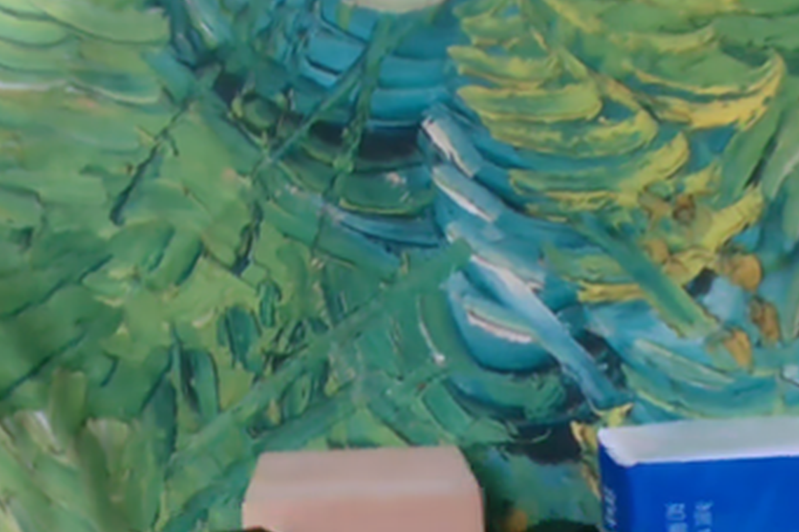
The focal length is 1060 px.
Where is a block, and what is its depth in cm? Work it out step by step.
Pixel: (376, 507)
Edges: (242, 517), (481, 509)
Size in the image = √((481 − 242)² + (517 − 509)²) = 239 px
Actual size ≈ 6.1 cm
Distance from the camera = focal length × actual size / size in the image = 1060 × 6.1 / 239 = 27.1 cm
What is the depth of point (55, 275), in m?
0.315
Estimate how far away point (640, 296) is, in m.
0.330
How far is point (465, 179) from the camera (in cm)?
32.5
